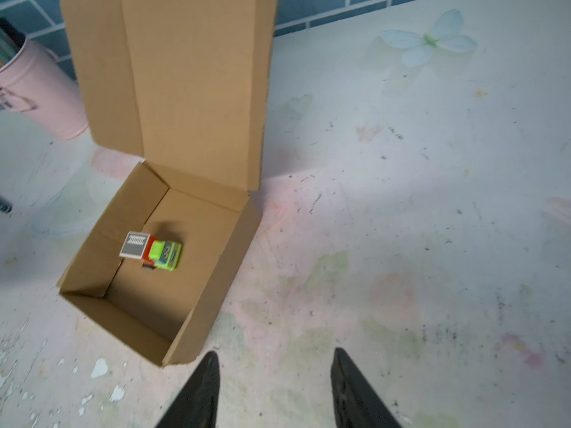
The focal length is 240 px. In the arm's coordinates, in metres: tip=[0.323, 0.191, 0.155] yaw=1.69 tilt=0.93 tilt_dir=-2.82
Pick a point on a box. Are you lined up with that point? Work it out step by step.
Box: at (171, 64)
Spot straight below the gripper: (310, 352)
Gap right in the picture ≈ -0.089 m
Gap up in the picture ≈ 0.213 m
Picture right, in the arm's axes = (cos(yaw), sin(yaw)) = (cos(1.69), sin(1.69)) = (-0.119, 0.993)
Picture up, in the arm's axes = (-sin(yaw), cos(yaw)) = (-0.993, -0.119)
Move = gap right × picture right + gap up × picture up = -0.089 × (-0.119, 0.993) + 0.213 × (-0.993, -0.119) = (-0.201, -0.114) m
Target = tip + move = (0.323, 0.191) + (-0.201, -0.114) = (0.122, 0.077) m
Distance to move = √((-0.201)² + (-0.114)²) = 0.231 m
Lined up (within 0.02 m)? 0.231 ≥ 0.02, so no
